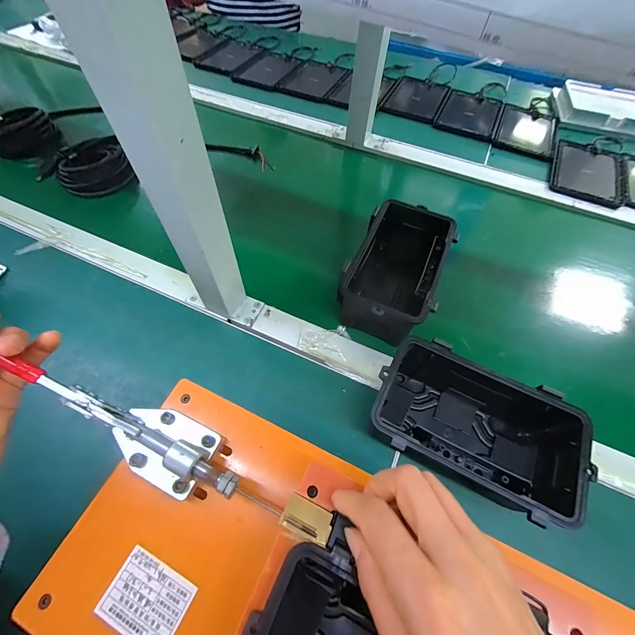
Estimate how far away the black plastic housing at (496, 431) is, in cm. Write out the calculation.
Edges: (382, 367), (594, 480)
Real size ≈ 23.6 cm
Size in pixels = sqrt((594 - 382)^2 + (480 - 367)^2) = 240 px
Focal length ≈ 310 px
Distance = focal length * real size / size in pixels = 310 * 23.6 / 240 = 30.5 cm
